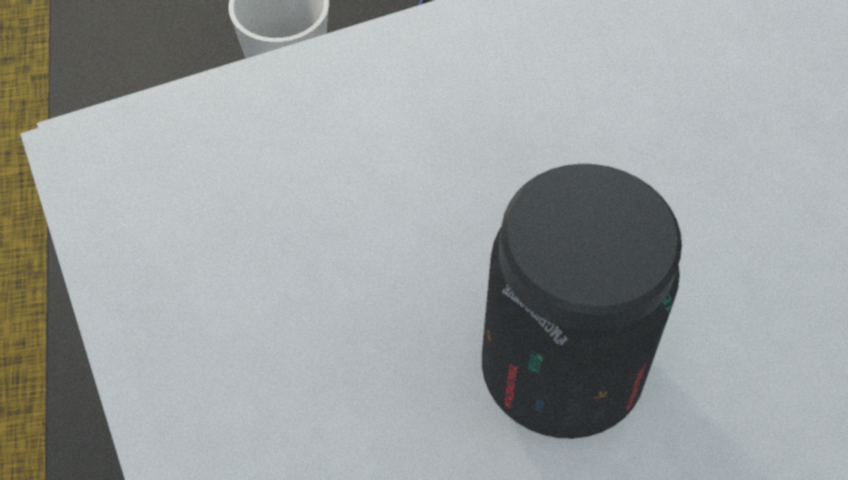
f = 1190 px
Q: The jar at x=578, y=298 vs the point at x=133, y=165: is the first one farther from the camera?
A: no
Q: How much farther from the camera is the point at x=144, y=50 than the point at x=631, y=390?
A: around 48.9 centimetres
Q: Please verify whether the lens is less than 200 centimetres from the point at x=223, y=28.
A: yes
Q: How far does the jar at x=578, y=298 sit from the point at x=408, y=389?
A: around 11.3 centimetres
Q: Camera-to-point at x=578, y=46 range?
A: around 55.9 centimetres
